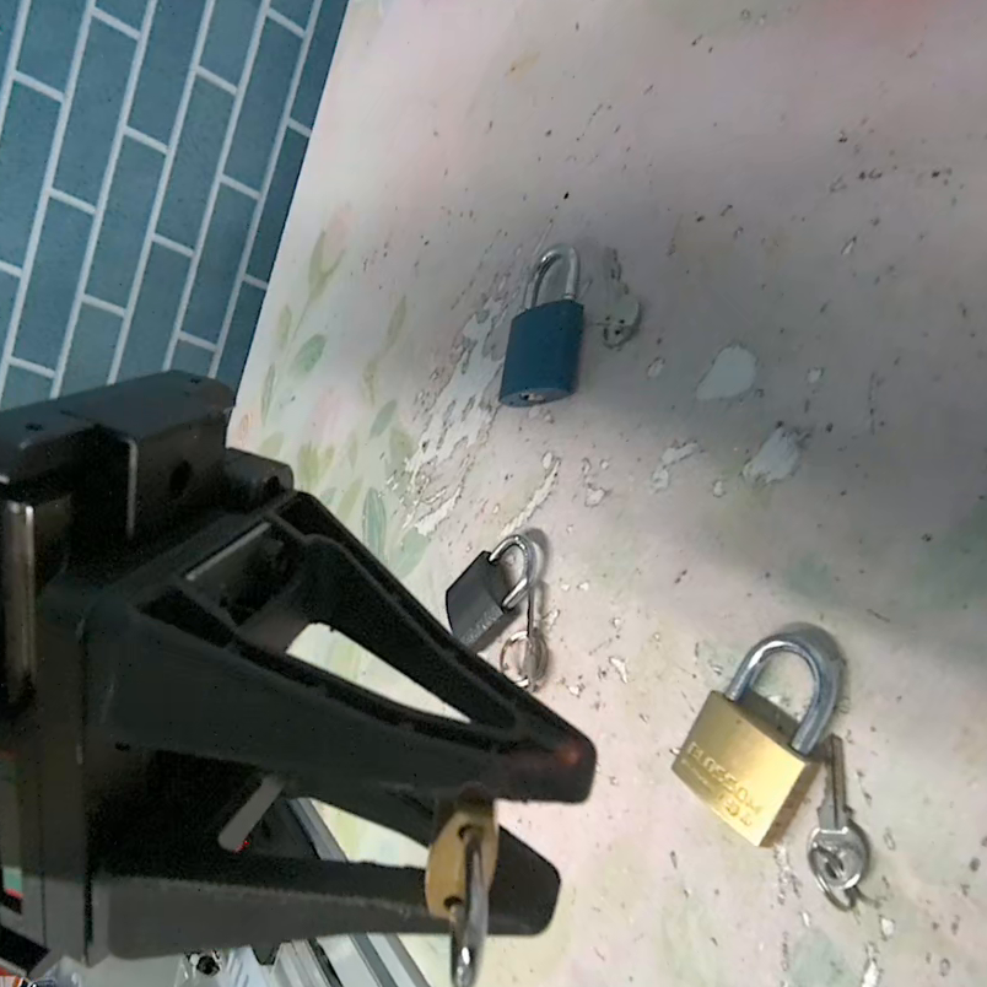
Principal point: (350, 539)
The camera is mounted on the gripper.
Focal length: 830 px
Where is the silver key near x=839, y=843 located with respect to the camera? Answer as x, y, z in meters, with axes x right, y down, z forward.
(0.118, 0.061, 0.214)
